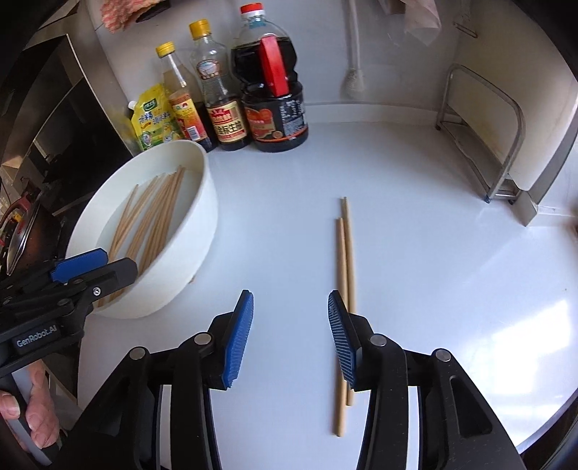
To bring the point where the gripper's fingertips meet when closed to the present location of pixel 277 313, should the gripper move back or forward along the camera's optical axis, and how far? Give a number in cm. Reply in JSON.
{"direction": "forward", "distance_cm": 8.8}

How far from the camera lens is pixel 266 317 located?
217 millimetres

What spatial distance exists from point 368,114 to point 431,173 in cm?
17.9

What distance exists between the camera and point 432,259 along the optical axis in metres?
0.22

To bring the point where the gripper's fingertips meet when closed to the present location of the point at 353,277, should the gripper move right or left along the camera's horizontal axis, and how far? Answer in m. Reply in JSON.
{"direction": "right", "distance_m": 0.064}

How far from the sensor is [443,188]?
10.51 inches

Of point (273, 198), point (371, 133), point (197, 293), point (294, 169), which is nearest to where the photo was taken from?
point (197, 293)

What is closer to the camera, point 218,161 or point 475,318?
point 475,318

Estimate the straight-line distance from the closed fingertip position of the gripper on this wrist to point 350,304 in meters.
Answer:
0.10

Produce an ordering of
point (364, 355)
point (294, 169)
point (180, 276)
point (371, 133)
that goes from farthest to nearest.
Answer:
point (371, 133), point (294, 169), point (180, 276), point (364, 355)

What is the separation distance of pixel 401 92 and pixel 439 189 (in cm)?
22.0

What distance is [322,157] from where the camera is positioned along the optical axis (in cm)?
33.2

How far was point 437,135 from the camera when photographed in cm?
33.7

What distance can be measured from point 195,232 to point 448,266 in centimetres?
28.2

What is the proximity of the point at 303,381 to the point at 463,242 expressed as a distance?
250mm

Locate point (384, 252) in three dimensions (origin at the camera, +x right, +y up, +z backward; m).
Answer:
(0.105, -0.007, -0.233)

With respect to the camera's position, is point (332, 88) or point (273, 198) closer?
point (273, 198)

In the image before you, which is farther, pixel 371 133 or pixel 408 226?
pixel 371 133

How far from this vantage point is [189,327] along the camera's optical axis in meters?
0.22

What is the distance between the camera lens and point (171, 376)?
6.3cm

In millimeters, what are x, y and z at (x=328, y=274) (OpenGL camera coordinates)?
(40, -29, -231)

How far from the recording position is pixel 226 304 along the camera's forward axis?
23.0cm

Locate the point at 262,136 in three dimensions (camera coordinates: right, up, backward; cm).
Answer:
(-4.5, 18.0, -33.1)

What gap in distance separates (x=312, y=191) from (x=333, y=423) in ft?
0.90

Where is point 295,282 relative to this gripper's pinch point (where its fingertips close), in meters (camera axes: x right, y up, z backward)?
(0.004, -0.001, -0.103)

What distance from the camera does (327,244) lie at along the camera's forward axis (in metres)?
0.25

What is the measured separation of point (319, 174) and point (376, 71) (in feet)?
0.80
